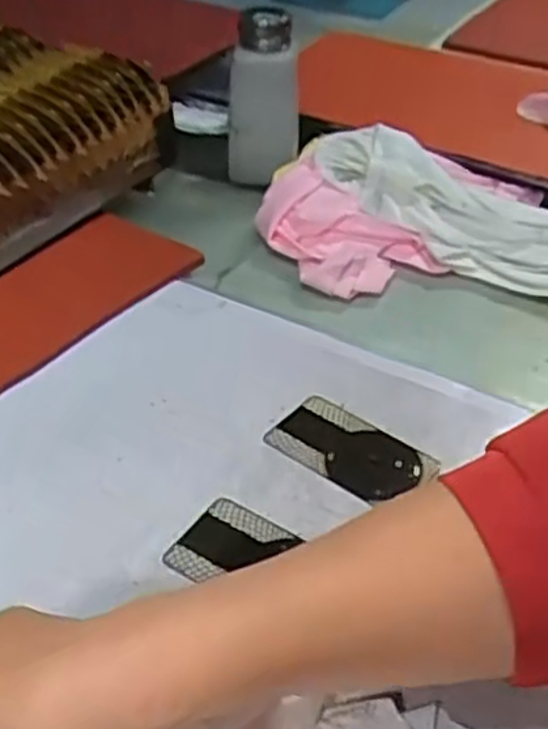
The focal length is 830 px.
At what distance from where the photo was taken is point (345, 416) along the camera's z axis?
46.7 centimetres

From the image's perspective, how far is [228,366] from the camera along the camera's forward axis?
496 millimetres

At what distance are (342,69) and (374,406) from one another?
627 mm

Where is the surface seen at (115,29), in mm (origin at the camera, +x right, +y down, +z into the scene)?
(-208, -441, 1102)

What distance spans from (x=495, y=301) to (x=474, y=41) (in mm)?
408

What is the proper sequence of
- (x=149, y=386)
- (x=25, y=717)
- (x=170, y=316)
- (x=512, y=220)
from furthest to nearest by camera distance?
(x=512, y=220) → (x=170, y=316) → (x=149, y=386) → (x=25, y=717)

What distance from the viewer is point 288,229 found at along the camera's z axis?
1.971 feet

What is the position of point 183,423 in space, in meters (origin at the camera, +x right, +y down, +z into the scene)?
(-0.050, 0.033, 0.460)

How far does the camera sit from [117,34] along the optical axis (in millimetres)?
1108

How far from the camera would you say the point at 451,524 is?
0.279 metres

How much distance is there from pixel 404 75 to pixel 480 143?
14.9cm

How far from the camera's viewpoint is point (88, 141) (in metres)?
0.576

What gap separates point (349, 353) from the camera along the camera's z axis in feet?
1.676

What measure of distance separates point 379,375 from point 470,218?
0.590 ft

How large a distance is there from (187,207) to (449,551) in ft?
1.515

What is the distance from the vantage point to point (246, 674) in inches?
10.02

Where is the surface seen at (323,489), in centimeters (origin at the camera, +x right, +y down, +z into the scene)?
(2.6, 6.4, 42.3)

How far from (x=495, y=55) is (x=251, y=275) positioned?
0.430 meters

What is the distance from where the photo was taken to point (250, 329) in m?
0.528

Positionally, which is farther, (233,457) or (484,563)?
(233,457)

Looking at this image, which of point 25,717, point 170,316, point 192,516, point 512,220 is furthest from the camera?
point 512,220

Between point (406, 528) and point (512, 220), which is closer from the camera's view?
point (406, 528)

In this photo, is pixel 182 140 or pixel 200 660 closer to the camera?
pixel 200 660
